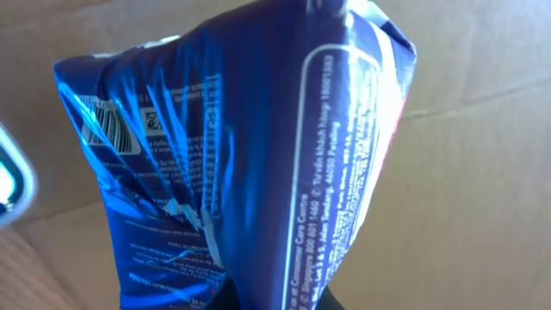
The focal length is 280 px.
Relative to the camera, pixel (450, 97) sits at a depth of 24 cm.
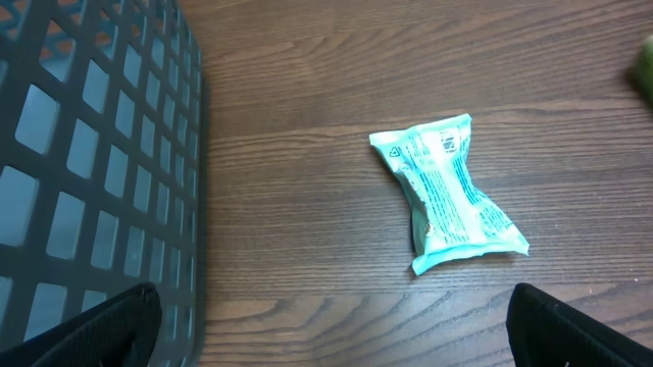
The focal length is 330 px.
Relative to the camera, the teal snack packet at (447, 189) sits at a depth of 25 cm.
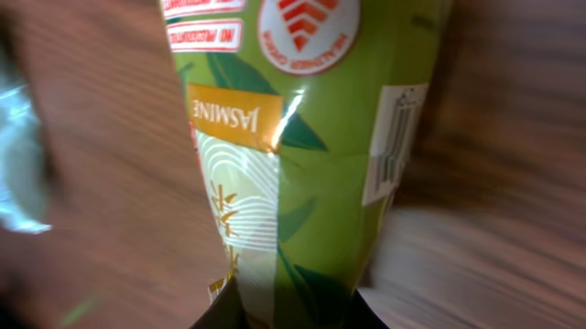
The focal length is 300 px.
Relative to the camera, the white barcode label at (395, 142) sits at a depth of 6 cm.
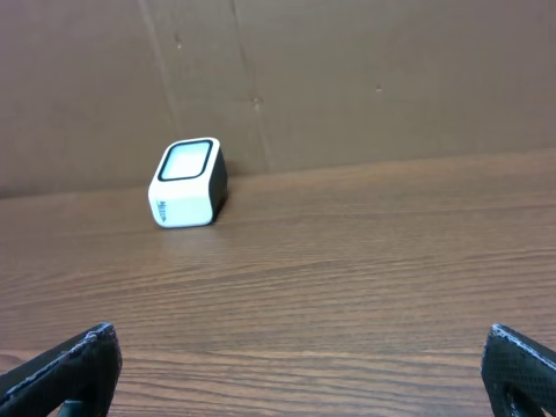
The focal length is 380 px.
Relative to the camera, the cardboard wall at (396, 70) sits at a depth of 54 cm.
